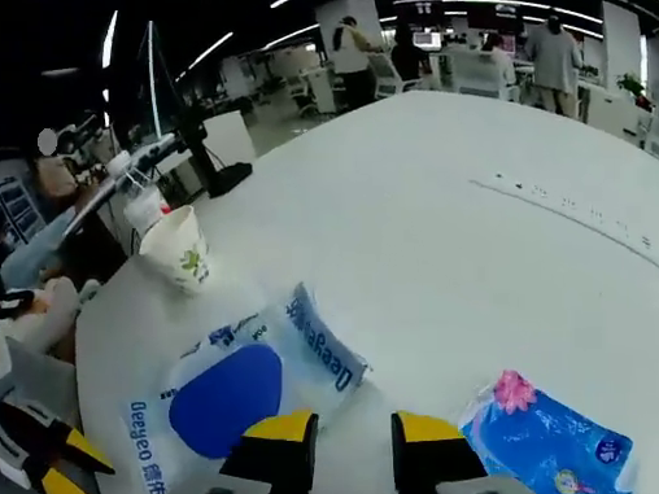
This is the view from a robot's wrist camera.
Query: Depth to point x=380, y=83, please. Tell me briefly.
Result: That's 242.1 cm.
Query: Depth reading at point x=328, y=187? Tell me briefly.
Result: I'd estimate 38.6 cm.
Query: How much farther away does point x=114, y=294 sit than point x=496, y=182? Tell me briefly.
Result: Looks like 4.7 cm.
